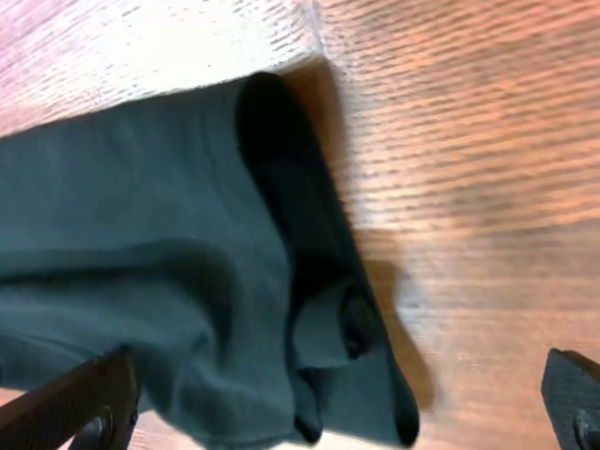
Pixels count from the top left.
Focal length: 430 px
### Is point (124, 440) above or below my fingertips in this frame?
Below.

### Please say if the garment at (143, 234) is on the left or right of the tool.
Left.

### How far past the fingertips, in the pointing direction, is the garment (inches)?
Approximately 3.5 inches.

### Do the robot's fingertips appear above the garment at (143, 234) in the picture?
No.

